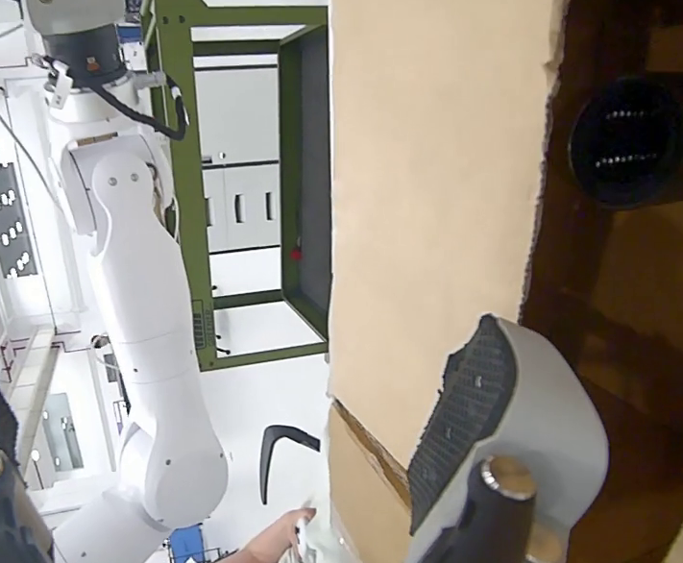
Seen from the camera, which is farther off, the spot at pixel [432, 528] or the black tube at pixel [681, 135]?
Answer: the black tube at pixel [681, 135]
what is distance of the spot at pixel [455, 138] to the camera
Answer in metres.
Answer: about 0.16 m
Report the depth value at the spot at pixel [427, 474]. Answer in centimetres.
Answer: about 9 cm
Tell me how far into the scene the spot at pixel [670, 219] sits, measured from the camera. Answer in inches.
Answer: about 10 in
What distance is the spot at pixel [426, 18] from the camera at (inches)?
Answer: about 6 in
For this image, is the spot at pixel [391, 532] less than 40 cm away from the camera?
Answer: yep
